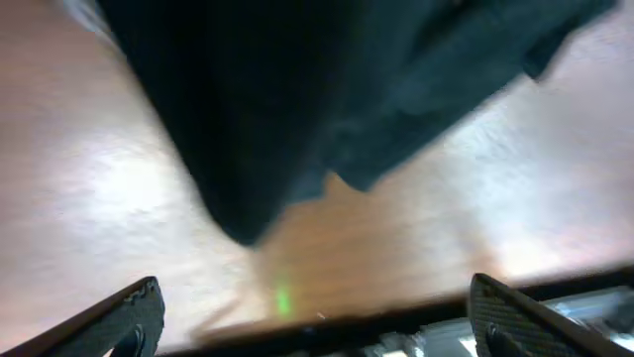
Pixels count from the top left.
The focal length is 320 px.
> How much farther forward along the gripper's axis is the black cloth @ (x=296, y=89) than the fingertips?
about 8.2 centimetres
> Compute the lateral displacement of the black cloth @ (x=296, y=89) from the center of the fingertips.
left: 0.9 centimetres
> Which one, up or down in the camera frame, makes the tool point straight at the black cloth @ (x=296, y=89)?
up
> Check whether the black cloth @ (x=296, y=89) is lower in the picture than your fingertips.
no
